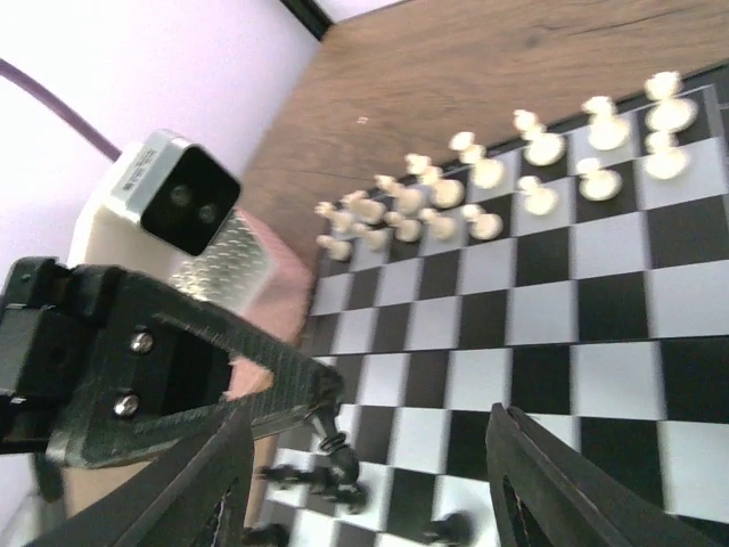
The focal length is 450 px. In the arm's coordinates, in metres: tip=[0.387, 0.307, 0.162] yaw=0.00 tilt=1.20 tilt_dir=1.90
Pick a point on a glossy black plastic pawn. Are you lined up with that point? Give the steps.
Glossy black plastic pawn: pixel (441, 530)
Going straight down, the gripper lands at: (578, 512)
Error right in the image ≈ -0.052 m
Error up in the image ≈ -0.004 m
Image right, in the arm's axes = (cos(yaw), sin(yaw)) = (cos(0.00), sin(0.00)) = (1.000, 0.000)
Image up, in the arm's axes = (-sin(yaw), cos(yaw)) = (0.000, 1.000)
Move = error right * image right + error up * image up = -0.052 * (1.000, 0.000) + (-0.004) * (0.000, 1.000) = (-0.052, -0.004) m
Target = tip + move = (0.387, 0.307) + (-0.052, -0.004) = (0.335, 0.303) m
Distance to move = sqrt((-0.052)^2 + (-0.004)^2) = 0.052 m
Lined up (within 0.02 m)? 0.052 >= 0.02, so no
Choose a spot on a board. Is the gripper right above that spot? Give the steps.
Board: pixel (583, 319)
Going straight down, the gripper lands at: (578, 512)
Error right in the image ≈ 0.024 m
Error up in the image ≈ 0.077 m
Image right, in the arm's axes = (cos(yaw), sin(yaw)) = (cos(0.00), sin(0.00)) = (1.000, 0.000)
Image up, in the arm's axes = (-sin(yaw), cos(yaw)) = (0.000, 1.000)
Move = error right * image right + error up * image up = 0.024 * (1.000, 0.000) + 0.077 * (0.000, 1.000) = (0.024, 0.077) m
Target = tip + move = (0.387, 0.307) + (0.024, 0.077) = (0.411, 0.384) m
Distance to move = sqrt(0.024^2 + 0.077^2) = 0.081 m
Lined up (within 0.02 m)? 0.081 >= 0.02, so no
